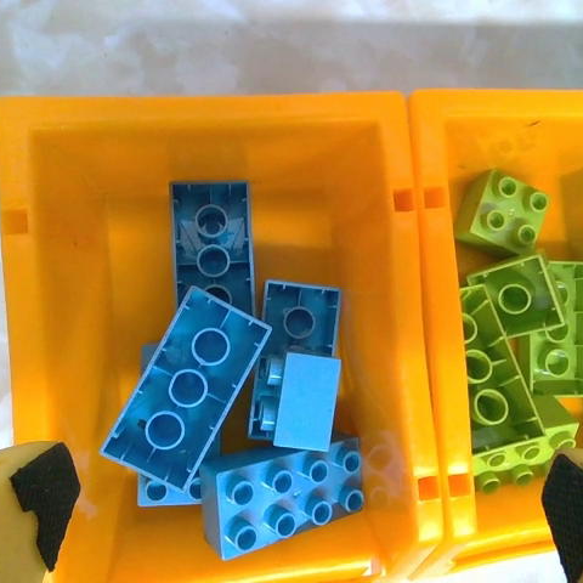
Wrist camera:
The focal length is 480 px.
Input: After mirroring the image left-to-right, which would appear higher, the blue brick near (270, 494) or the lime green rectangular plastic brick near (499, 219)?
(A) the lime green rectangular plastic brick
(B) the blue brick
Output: (A)
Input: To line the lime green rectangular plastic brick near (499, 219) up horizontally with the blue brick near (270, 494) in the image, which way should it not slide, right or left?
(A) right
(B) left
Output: (A)
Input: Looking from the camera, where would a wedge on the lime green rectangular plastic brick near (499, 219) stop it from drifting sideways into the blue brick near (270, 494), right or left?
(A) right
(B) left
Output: (B)
